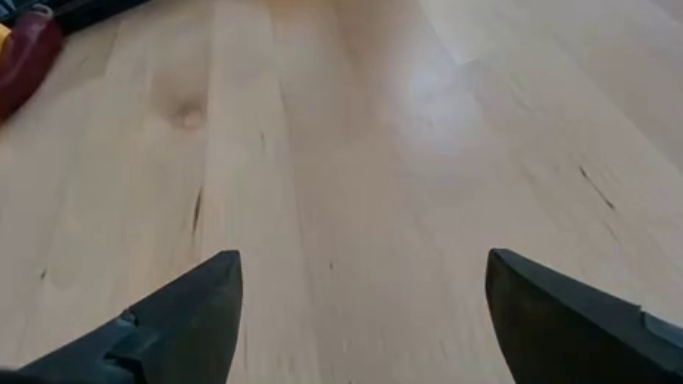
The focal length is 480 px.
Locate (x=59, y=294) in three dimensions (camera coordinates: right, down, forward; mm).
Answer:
(-135, 49, 222)

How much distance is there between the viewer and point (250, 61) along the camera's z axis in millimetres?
307

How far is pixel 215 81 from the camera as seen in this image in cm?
30.4

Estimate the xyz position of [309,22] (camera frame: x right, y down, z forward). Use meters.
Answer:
(-0.021, -0.112, 0.317)

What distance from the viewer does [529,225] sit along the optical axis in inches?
6.91

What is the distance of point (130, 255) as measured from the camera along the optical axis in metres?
0.225

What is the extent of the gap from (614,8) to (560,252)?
0.468 ft

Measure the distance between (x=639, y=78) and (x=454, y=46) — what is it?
0.087 meters

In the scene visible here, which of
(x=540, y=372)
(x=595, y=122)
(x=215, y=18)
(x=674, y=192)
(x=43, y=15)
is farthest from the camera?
(x=43, y=15)

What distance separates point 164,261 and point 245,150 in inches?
2.78

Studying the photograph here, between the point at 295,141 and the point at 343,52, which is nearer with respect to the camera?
the point at 295,141

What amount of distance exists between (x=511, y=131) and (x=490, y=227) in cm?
5.0

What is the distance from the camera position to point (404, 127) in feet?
0.743

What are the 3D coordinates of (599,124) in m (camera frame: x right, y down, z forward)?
(0.102, -0.027, 0.195)

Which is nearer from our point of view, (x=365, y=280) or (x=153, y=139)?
(x=365, y=280)

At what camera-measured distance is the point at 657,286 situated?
5.90 inches

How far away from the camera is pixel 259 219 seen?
0.215 m

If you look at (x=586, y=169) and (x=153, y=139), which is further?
(x=153, y=139)

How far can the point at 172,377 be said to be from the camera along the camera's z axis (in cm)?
6.7

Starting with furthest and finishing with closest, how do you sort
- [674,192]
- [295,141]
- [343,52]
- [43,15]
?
[43,15], [343,52], [295,141], [674,192]

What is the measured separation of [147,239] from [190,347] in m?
0.172

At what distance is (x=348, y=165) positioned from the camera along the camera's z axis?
221 mm

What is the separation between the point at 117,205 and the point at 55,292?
0.175 feet
